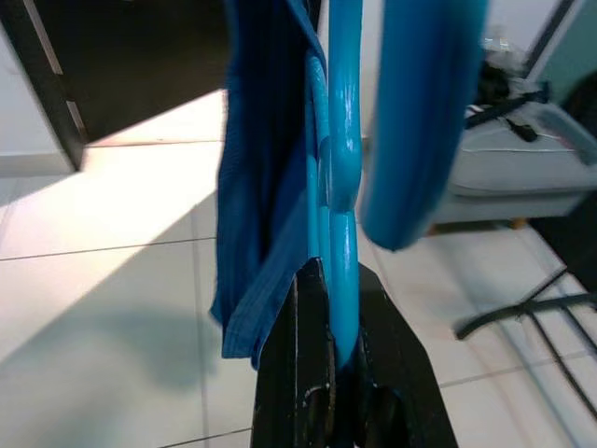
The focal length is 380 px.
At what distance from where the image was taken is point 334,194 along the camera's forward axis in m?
0.072

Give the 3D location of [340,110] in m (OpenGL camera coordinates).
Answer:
(0.008, 0.021, -0.074)

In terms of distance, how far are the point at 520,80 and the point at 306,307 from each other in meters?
1.272

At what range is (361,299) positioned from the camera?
0.077 meters

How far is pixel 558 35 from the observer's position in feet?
3.920

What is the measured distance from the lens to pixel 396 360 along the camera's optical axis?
65 mm

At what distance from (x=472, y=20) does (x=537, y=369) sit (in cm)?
110.4

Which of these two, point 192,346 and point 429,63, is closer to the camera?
point 429,63

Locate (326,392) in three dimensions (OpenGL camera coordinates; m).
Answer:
(0.005, -0.028, -0.060)

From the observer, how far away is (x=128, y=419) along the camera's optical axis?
0.801m

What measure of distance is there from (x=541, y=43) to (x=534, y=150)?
0.498 m

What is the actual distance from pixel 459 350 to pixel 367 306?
1.010 metres

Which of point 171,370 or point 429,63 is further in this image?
point 171,370

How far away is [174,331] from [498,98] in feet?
3.492

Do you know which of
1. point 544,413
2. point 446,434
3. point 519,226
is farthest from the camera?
point 519,226

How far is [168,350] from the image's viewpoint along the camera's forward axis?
89.7 centimetres

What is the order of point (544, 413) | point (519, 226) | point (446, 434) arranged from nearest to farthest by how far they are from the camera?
point (446, 434)
point (544, 413)
point (519, 226)

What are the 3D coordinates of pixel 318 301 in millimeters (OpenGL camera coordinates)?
(4, -17, -75)

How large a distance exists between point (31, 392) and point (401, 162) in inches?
39.85

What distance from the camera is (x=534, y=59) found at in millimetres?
1249

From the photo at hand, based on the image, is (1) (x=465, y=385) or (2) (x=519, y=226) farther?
(2) (x=519, y=226)

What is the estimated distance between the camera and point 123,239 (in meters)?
1.063

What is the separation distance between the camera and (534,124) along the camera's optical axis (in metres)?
1.033
